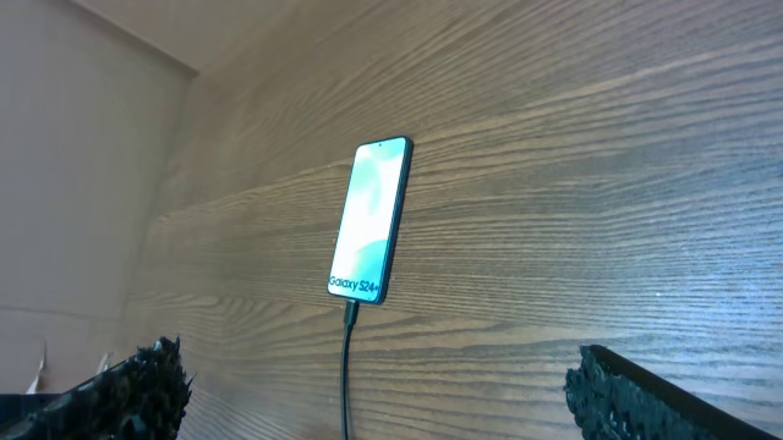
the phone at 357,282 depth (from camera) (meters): 0.365
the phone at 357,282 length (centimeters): 15.6
